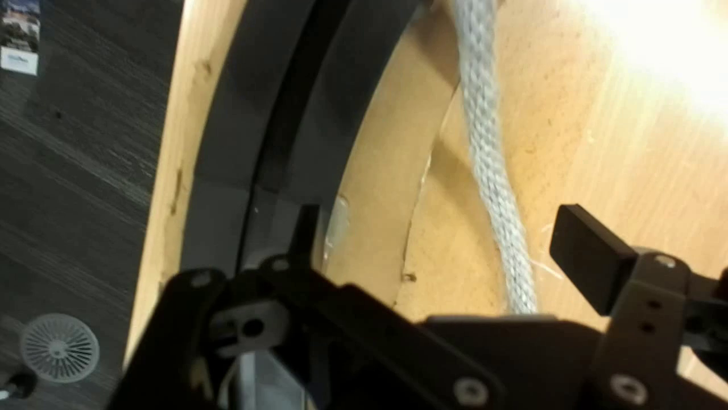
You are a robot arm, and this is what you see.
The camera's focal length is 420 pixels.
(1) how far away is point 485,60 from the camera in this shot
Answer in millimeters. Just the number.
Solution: 235
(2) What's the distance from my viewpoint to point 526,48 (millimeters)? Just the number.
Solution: 271
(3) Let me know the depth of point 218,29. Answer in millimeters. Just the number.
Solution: 258
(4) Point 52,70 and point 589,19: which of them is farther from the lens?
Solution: point 52,70
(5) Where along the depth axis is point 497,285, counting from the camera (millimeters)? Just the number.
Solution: 299
